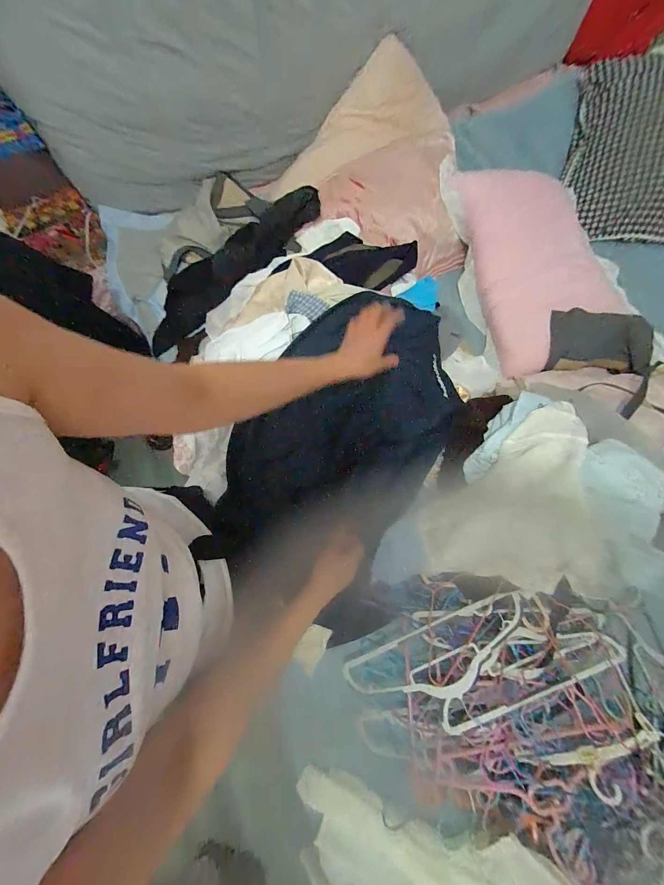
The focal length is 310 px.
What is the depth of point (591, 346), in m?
0.77
